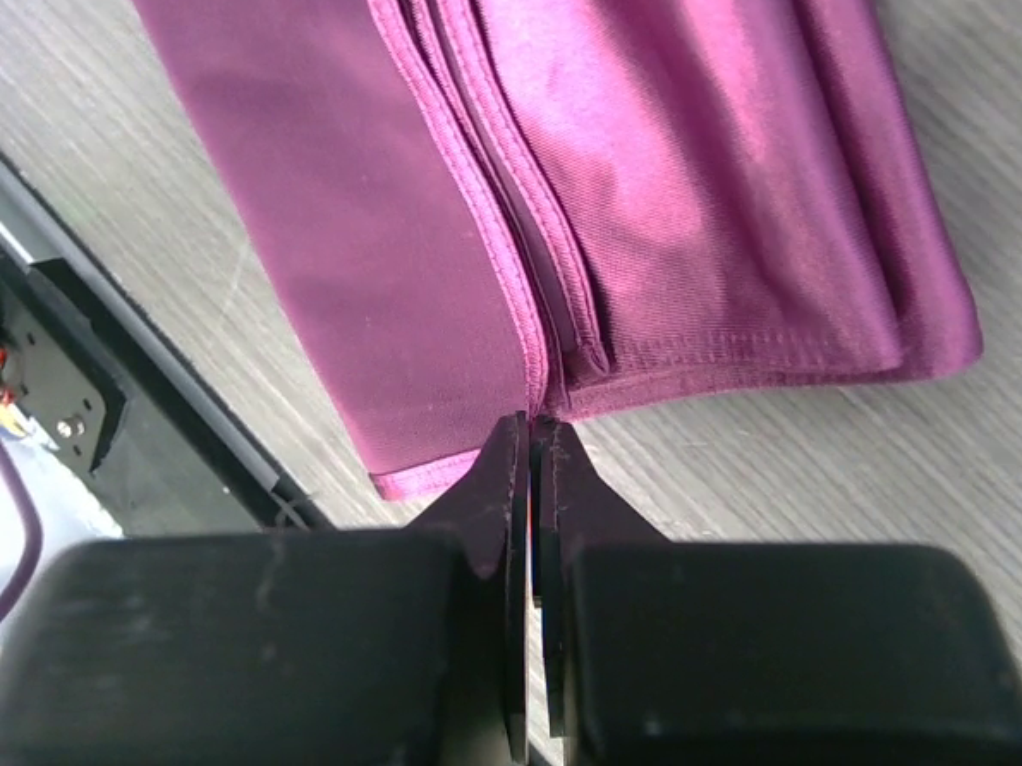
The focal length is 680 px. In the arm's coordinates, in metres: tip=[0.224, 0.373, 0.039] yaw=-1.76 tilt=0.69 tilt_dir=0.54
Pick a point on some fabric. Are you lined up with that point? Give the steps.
Fabric: at (562, 179)
Spot straight below the gripper: (576, 405)
Error right in the picture ≈ -0.004 m
Error up in the picture ≈ 0.053 m
Picture right, in the arm's axes = (cos(yaw), sin(yaw)) = (cos(-1.76), sin(-1.76)) = (-0.188, -0.982)
Picture up, in the arm's axes = (-sin(yaw), cos(yaw)) = (0.982, -0.188)
Move = error right · picture right + error up · picture up = -0.004 · (-0.188, -0.982) + 0.053 · (0.982, -0.188) = (0.053, -0.006) m
Target = tip + move = (0.224, 0.373) + (0.053, -0.006) = (0.277, 0.367) m
Distance to move = √(0.053² + (-0.006)²) = 0.053 m
Lined up (within 0.02 m)? 0.053 ≥ 0.02, so no
